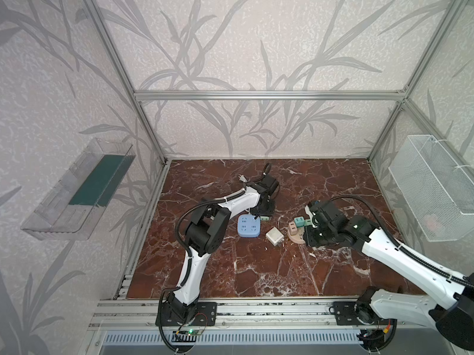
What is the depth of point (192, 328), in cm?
73.3
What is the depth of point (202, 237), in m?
0.555
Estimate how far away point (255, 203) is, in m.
0.725
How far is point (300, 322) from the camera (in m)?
0.742
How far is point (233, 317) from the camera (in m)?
0.755
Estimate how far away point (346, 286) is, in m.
0.813
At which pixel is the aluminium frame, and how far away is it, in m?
(210, 314), 0.747 m
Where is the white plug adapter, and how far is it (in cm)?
(274, 235), 91.5 cm
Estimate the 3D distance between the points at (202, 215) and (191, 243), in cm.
9.1
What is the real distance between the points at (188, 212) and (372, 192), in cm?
94.5
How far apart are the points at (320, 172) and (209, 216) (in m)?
0.763
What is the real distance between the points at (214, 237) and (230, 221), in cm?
44.2
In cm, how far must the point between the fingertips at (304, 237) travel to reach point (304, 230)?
10.5
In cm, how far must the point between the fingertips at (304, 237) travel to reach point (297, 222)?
12.4
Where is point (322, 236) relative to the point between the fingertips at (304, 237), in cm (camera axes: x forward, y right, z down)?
-13.6, 2.6, -4.0
